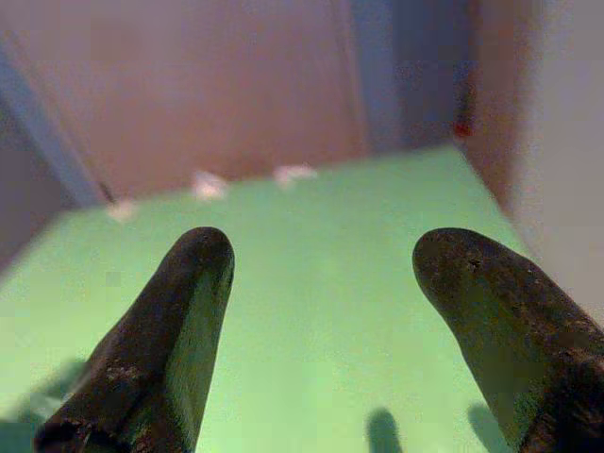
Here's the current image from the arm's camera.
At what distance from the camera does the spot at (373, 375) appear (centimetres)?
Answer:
As far as I can tell, the spot at (373, 375) is 26.4 cm from the camera.
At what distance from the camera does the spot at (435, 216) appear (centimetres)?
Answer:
As far as I can tell, the spot at (435, 216) is 38.9 cm from the camera.
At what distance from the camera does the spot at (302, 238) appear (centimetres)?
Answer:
As far as I can tell, the spot at (302, 238) is 41.2 cm from the camera.
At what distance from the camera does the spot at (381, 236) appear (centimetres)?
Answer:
As far as I can tell, the spot at (381, 236) is 38.2 cm from the camera.
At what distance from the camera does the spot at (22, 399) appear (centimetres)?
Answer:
As far as I can tell, the spot at (22, 399) is 32.2 cm from the camera.
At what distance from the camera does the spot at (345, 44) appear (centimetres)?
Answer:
As far as I can tell, the spot at (345, 44) is 95.2 cm from the camera.
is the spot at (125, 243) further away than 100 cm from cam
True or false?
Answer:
False
